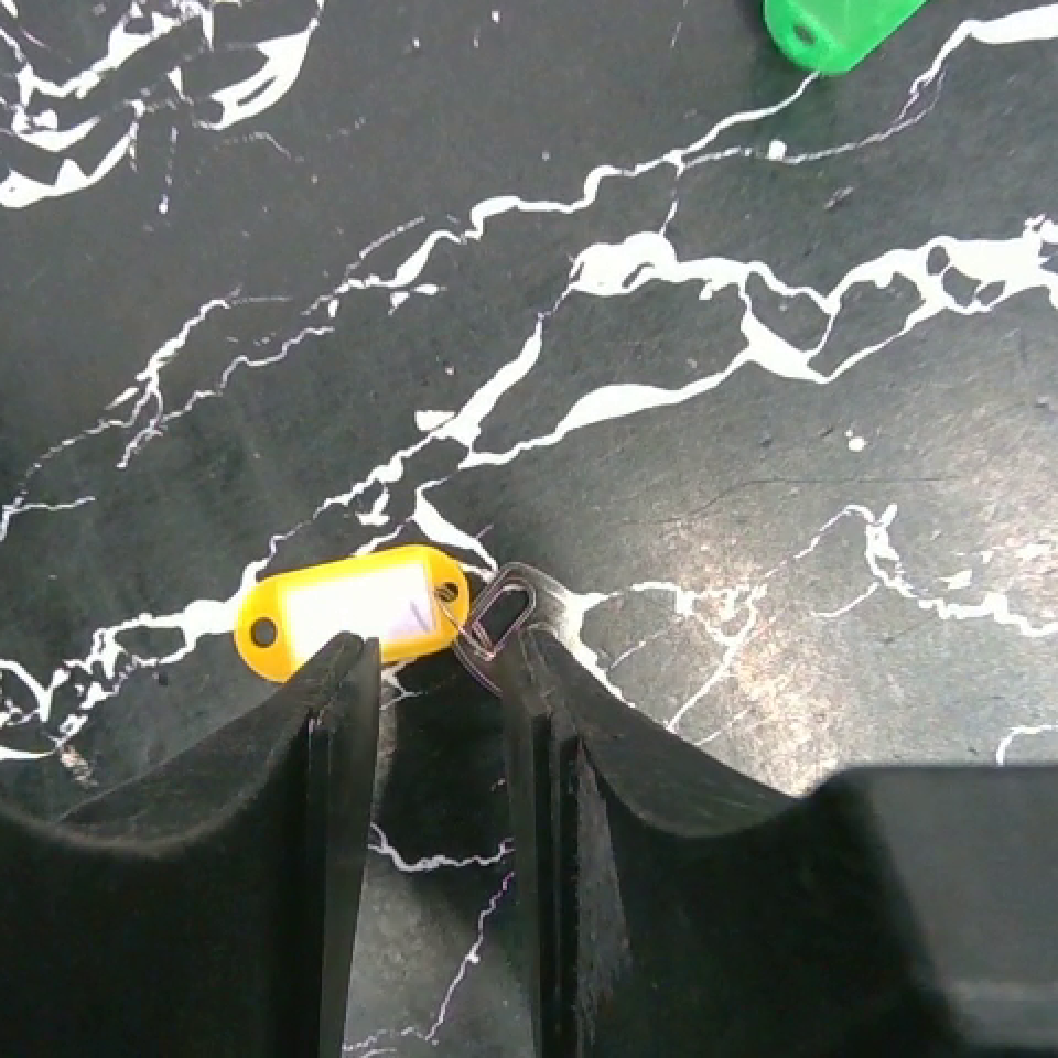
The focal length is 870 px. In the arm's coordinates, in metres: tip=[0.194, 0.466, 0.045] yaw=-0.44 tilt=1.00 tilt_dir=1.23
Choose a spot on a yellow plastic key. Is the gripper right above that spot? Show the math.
Yellow plastic key: pixel (402, 596)
Going straight down, the gripper lands at: (433, 634)
Gap right in the image ≈ -0.007 m
Gap up in the image ≈ 0.007 m
Image right, in the arm's axes = (cos(yaw), sin(yaw)) = (cos(-0.44), sin(-0.44)) = (0.905, -0.426)
Image up, in the arm's axes = (-sin(yaw), cos(yaw)) = (0.426, 0.905)
Move = gap right * image right + gap up * image up = -0.007 * (0.905, -0.426) + 0.007 * (0.426, 0.905) = (-0.003, 0.009) m
Target = tip + move = (0.194, 0.466) + (-0.003, 0.009) = (0.191, 0.475) m
Distance to move = sqrt((-0.003)^2 + 0.009^2) = 0.009 m
Lined up (within 0.02 m)? 0.009 < 0.02, so yes
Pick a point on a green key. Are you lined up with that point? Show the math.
Green key: pixel (807, 42)
Going straight down, the gripper lands at: (433, 634)
Gap right in the image ≈ 0.075 m
Gap up in the image ≈ 0.115 m
Image right, in the arm's axes = (cos(yaw), sin(yaw)) = (cos(-0.44), sin(-0.44)) = (0.905, -0.426)
Image up, in the arm's axes = (-sin(yaw), cos(yaw)) = (0.426, 0.905)
Move = gap right * image right + gap up * image up = 0.075 * (0.905, -0.426) + 0.115 * (0.426, 0.905) = (0.117, 0.072) m
Target = tip + move = (0.194, 0.466) + (0.117, 0.072) = (0.311, 0.538) m
Distance to move = sqrt(0.117^2 + 0.072^2) = 0.137 m
Lined up (within 0.02 m)? 0.137 >= 0.02, so no
